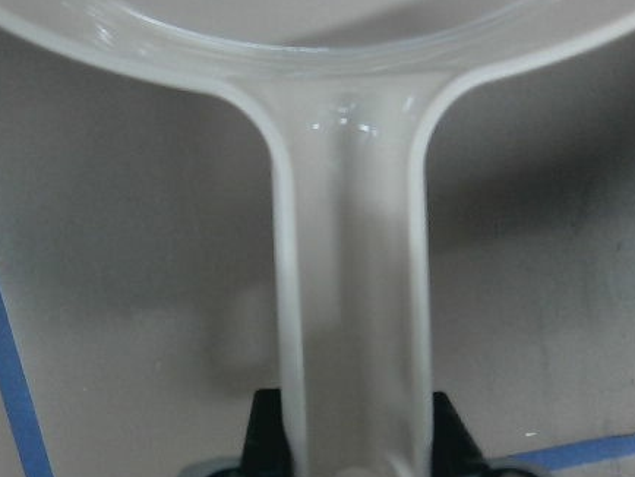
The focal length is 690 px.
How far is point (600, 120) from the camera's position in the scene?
0.234 metres

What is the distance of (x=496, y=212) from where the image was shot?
0.780ft

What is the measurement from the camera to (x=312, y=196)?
14.4 cm

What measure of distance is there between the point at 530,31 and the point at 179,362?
0.509ft

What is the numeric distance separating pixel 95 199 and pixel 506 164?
0.139 m

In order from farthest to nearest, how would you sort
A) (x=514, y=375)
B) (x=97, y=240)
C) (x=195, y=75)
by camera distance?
(x=514, y=375)
(x=97, y=240)
(x=195, y=75)

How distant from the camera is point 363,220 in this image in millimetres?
144

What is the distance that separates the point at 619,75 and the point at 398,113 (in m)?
0.126

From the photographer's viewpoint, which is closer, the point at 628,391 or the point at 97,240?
the point at 97,240

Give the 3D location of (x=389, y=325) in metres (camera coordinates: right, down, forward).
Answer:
(0.015, 0.018, 0.144)

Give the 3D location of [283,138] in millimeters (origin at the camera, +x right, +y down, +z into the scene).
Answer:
(-7, -21, 141)

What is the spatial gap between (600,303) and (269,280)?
4.69 inches

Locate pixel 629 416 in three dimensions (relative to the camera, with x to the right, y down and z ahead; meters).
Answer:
(0.117, 0.067, 0.257)

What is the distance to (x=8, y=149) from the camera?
0.726ft

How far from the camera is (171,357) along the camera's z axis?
9.42 inches

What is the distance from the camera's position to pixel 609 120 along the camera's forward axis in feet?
0.768

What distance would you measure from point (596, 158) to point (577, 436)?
10.4 centimetres

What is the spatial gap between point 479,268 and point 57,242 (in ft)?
0.475

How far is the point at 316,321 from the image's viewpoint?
0.143 m

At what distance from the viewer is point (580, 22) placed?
156 mm

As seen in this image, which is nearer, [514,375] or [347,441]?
[347,441]

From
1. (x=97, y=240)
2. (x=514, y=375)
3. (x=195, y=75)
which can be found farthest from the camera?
(x=514, y=375)

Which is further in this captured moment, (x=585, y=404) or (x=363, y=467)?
(x=585, y=404)
